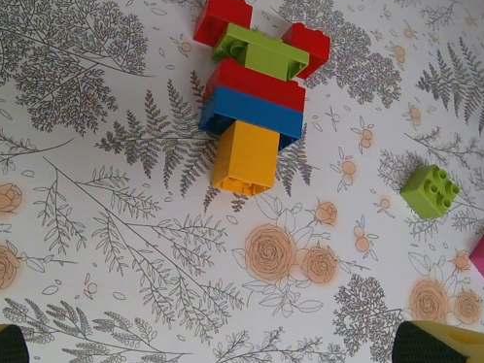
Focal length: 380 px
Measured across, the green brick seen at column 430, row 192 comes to 0.04 m.
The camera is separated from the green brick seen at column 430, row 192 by 0.30 m.
